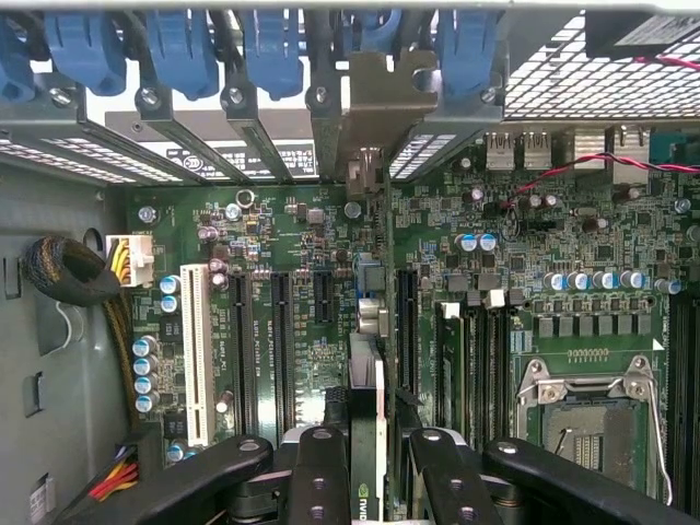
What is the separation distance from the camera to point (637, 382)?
0.223 meters

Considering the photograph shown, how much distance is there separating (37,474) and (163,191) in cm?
12.6

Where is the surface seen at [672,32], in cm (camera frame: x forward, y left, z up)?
(7.8, -5.9, 4.3)

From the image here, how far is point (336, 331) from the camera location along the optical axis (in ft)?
0.709

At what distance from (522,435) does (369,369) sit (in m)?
0.140

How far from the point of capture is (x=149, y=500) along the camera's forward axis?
7.7 cm

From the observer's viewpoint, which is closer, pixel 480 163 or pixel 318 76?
pixel 318 76

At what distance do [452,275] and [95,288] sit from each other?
0.515 feet

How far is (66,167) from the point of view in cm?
15.4

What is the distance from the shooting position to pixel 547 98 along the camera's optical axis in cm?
15.3

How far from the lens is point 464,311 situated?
0.671 ft

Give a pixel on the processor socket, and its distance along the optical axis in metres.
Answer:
(584, 409), 0.222 metres

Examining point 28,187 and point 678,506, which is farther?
point 678,506

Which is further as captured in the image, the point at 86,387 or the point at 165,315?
the point at 165,315

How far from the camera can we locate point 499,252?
8.55 inches

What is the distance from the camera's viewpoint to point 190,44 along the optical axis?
8.8 centimetres

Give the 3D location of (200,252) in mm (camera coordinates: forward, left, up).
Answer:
(211, 73, 8)

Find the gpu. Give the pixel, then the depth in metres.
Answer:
[368,378], 0.123 metres

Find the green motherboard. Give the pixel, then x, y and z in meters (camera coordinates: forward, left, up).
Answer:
[492, 251], at (0.217, -0.072, 0.008)

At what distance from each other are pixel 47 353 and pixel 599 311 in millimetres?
251
